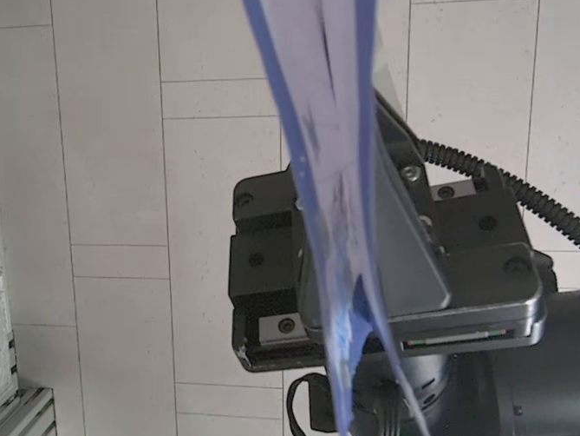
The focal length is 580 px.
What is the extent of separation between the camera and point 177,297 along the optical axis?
2.173 feet

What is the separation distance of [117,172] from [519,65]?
42.5 centimetres

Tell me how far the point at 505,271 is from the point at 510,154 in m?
0.427

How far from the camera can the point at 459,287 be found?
20.2cm

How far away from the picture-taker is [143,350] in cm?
67.9

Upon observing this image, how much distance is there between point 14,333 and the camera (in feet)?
2.245

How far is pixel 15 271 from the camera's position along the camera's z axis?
0.665 meters

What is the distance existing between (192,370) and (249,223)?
482mm

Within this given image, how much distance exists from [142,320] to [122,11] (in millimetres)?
326

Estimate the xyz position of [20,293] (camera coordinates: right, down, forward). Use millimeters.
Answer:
(-329, 86, 672)

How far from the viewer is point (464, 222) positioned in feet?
0.722

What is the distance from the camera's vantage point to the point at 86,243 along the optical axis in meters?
0.653

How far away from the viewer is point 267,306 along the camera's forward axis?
22.7cm

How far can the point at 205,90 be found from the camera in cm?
60.7

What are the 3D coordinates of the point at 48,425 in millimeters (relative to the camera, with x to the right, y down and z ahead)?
(-297, 235, 683)

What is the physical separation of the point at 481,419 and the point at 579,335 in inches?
2.09

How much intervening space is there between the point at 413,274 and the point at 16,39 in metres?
0.566

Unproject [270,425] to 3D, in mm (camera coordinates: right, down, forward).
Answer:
(-28, 228, 692)
